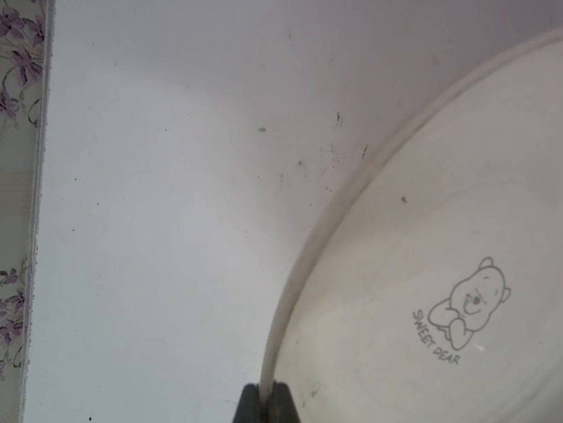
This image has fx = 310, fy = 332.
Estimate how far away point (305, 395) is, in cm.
11.5
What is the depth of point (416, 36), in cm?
16.3
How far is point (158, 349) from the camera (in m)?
0.226
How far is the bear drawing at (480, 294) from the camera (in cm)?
12.3
